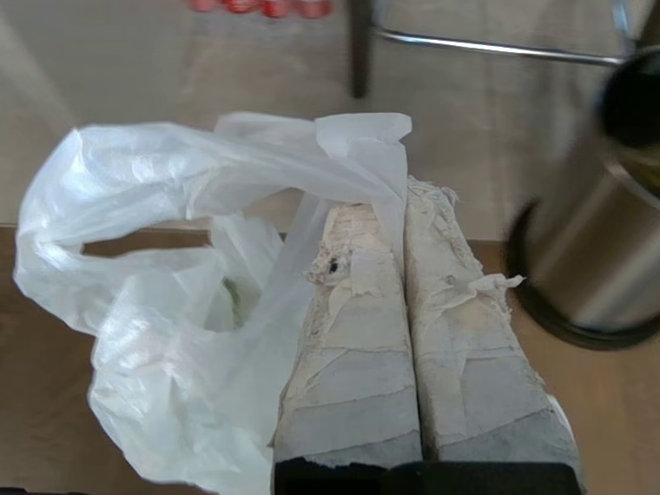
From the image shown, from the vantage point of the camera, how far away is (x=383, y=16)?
0.98 metres

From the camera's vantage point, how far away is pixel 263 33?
0.95m

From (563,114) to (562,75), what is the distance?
8.5cm

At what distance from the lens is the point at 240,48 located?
96.1cm

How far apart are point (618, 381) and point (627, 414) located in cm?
3.9

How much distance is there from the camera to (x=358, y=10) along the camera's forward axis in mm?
740

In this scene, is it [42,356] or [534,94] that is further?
[534,94]

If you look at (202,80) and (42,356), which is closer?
(42,356)

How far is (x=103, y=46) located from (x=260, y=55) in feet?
1.08

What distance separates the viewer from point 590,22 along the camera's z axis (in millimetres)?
941

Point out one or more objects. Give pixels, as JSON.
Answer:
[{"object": "trash bag", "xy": [178, 279]}]

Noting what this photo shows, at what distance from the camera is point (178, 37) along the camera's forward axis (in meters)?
0.89

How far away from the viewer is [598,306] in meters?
0.62

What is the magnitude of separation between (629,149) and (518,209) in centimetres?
17.4

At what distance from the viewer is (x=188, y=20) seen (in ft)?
3.05

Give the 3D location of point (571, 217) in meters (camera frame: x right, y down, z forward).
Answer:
(0.241, -0.030, 0.549)

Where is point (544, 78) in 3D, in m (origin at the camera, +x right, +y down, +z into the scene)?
(0.348, -0.275, 0.890)

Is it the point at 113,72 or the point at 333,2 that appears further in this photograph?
the point at 333,2
